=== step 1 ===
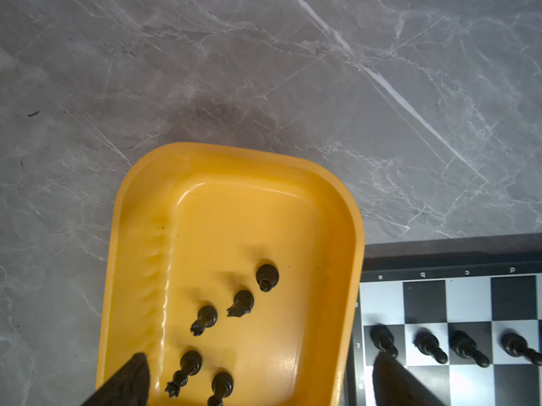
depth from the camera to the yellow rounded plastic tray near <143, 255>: 0.200m
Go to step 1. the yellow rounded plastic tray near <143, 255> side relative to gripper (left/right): left
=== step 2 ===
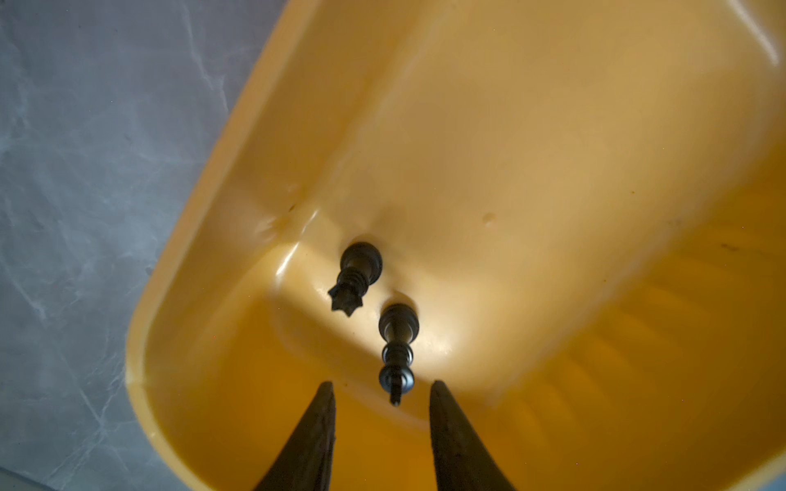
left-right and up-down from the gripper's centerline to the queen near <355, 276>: left 0.010m; up 0.028m
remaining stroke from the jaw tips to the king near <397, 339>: 0.025m
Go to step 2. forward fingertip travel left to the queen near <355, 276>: 0.028m
